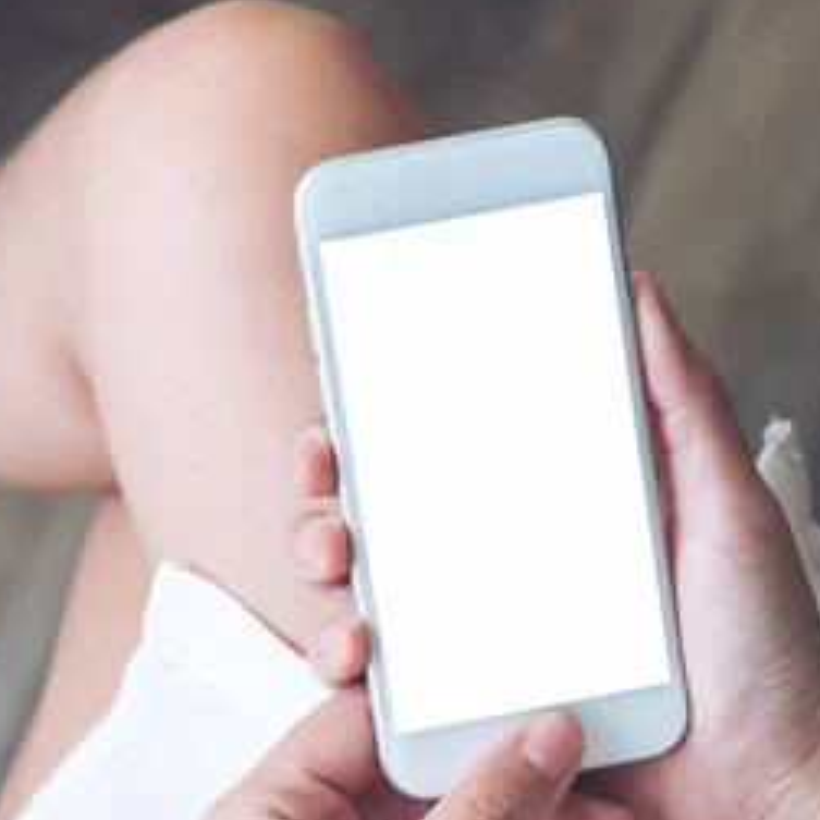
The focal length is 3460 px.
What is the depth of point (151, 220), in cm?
84.4
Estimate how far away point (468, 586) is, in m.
0.782
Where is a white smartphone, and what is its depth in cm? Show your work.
Position in the image: (491, 445)
Opposite edges: (445, 138), (589, 766)
Span in pixels = √((589 - 445)² + (766 - 138)²) = 644 px
Real span ≈ 14.4 cm
Distance from the camera = focal length · real span / span in pixels = 3460 · 14.4 / 644 = 77.4 cm
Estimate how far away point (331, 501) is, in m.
0.791
